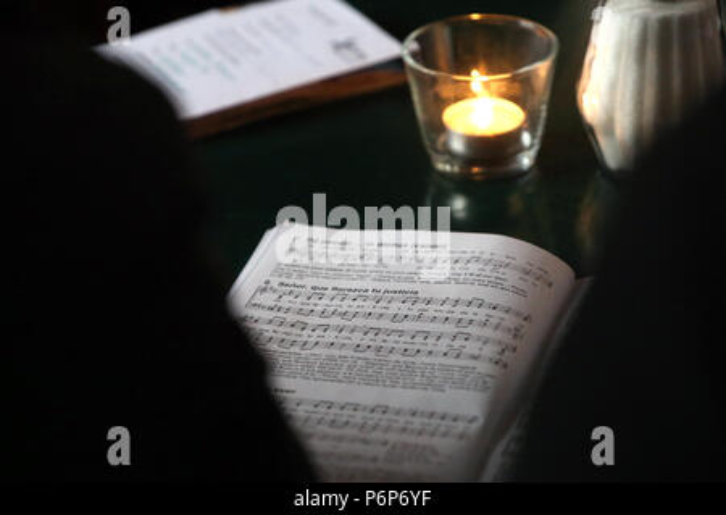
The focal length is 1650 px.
> Width of the lit candle please. Round it.
4 cm
> Width of the glass votive holder please. Round it.
8 cm
